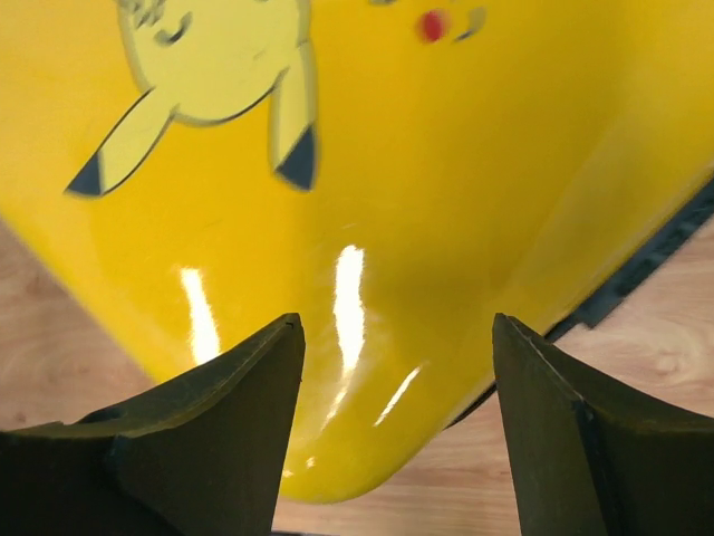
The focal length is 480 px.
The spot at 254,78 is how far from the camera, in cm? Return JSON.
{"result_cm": 18.7}
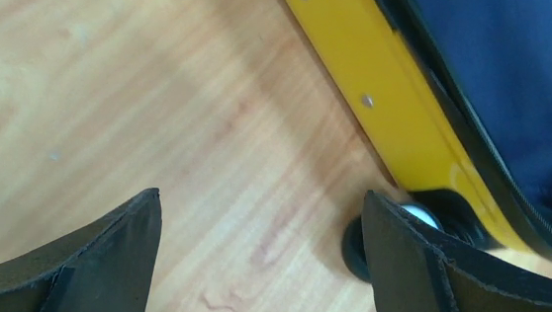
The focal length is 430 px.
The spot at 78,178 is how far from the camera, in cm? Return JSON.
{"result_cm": 25.4}
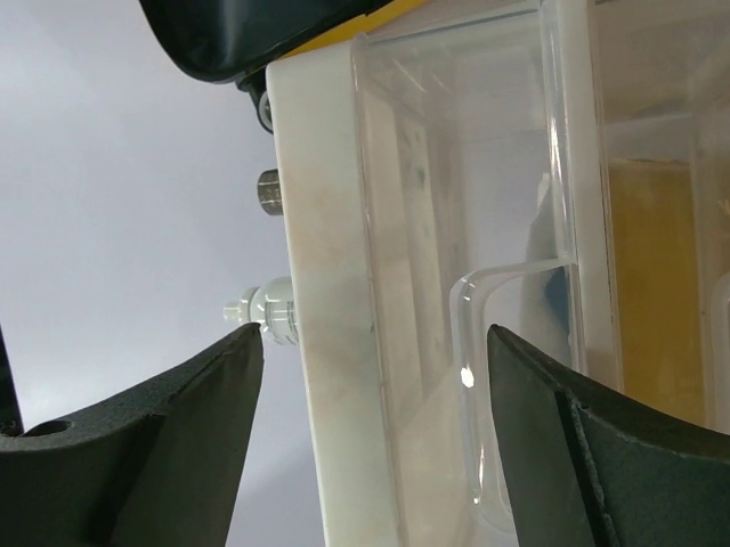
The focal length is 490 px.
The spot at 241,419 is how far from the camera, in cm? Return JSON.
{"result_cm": 12.4}
